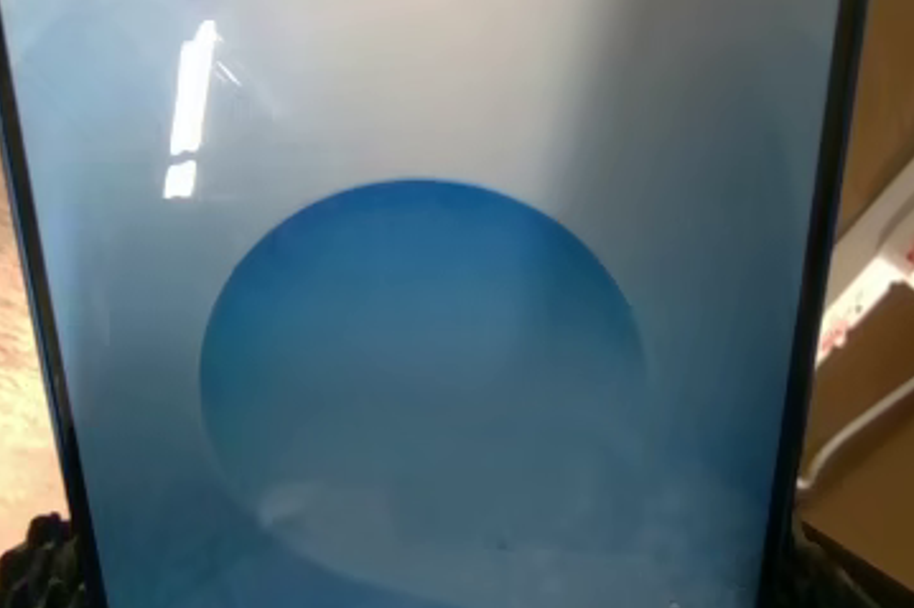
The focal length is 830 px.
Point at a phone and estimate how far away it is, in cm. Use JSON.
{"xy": [421, 82], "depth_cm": 7.4}
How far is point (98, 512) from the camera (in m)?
0.087
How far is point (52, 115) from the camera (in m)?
0.075
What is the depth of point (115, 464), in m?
0.085
